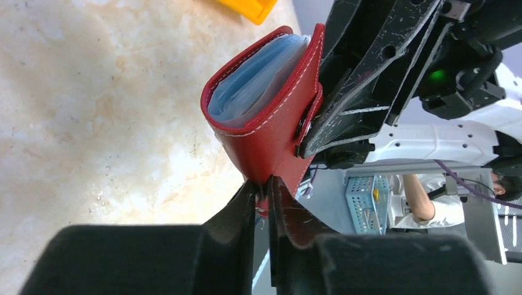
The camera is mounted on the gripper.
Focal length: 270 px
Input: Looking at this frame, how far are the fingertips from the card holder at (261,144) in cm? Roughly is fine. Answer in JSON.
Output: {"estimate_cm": 4}
